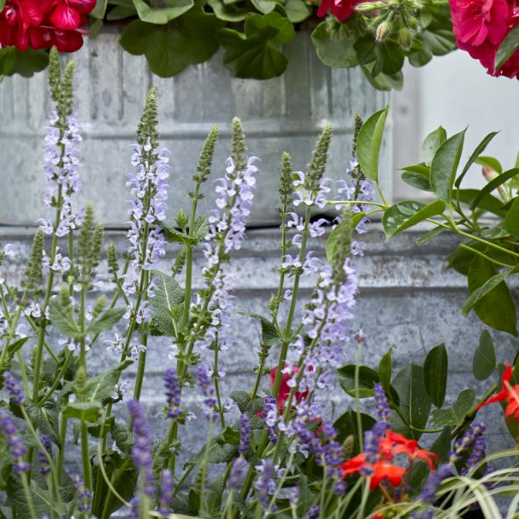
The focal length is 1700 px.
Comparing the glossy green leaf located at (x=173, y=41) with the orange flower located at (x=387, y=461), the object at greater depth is the glossy green leaf.
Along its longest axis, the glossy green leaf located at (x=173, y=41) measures 9 cm.
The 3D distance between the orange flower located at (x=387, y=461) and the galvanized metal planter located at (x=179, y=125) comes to 41 cm.
